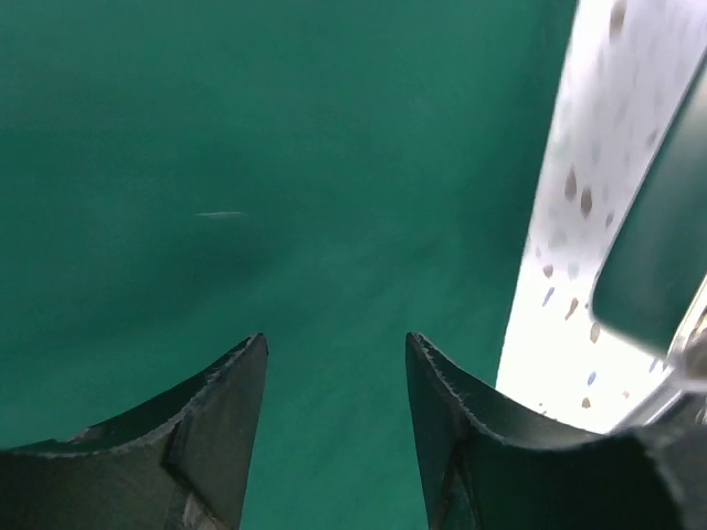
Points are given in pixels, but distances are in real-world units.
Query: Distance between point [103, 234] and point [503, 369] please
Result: That's roughly 25.2 centimeters.
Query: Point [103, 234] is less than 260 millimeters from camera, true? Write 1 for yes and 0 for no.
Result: 1
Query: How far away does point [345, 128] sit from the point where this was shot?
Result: 18.6 centimeters from the camera.
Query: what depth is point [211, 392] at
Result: Close to 9.3 centimeters.
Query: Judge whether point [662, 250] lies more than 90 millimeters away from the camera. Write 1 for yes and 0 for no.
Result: 1
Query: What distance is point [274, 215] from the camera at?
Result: That's 18.2 centimeters.
